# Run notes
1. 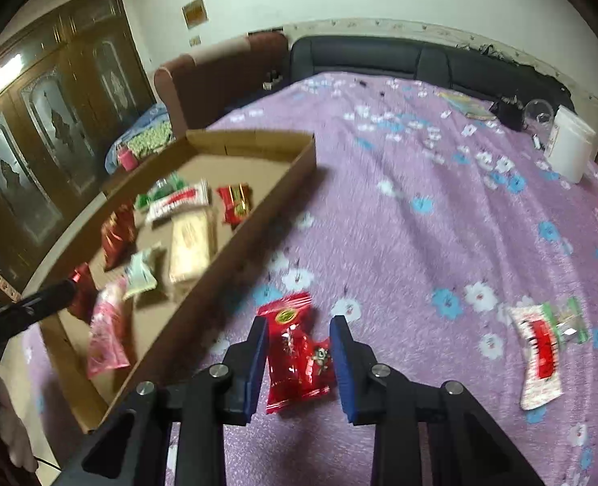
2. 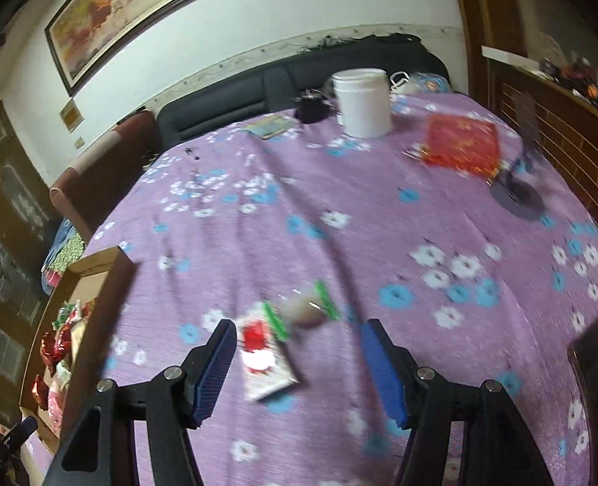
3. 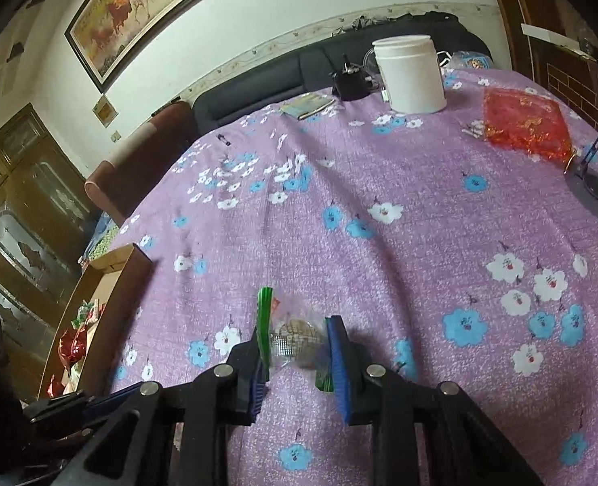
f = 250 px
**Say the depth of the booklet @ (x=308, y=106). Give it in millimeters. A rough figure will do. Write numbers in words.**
four hundred twenty millimetres

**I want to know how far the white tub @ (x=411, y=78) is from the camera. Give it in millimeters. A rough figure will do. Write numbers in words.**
two hundred thirty-two millimetres

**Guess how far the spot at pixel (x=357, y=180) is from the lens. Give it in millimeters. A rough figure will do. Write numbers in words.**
two hundred twenty-two millimetres

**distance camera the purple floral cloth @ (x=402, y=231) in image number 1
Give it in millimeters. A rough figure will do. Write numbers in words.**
one hundred eighty-two millimetres

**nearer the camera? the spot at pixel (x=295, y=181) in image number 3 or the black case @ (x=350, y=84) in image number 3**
the spot at pixel (x=295, y=181) in image number 3

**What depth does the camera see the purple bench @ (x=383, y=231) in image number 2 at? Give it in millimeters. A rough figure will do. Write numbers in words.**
two hundred twenty-six millimetres

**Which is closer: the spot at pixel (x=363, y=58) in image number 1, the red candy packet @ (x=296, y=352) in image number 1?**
the red candy packet @ (x=296, y=352) in image number 1

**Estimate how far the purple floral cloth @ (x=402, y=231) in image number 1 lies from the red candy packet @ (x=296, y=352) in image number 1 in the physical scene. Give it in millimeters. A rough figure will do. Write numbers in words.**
one hundred twenty-two millimetres

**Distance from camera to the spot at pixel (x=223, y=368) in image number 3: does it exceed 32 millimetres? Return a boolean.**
true

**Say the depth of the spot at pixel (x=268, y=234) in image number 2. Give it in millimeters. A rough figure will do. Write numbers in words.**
two hundred sixty-two millimetres

